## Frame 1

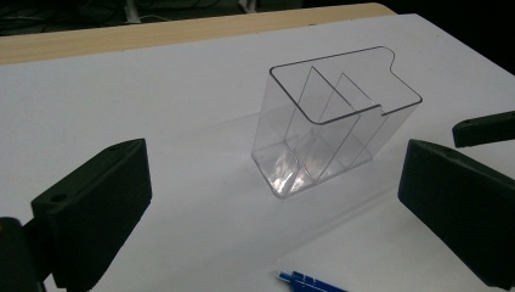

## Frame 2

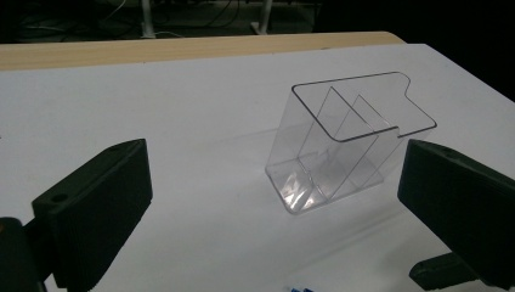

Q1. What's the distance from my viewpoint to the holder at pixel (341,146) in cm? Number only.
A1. 17.3

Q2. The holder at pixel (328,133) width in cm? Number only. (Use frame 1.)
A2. 14.7

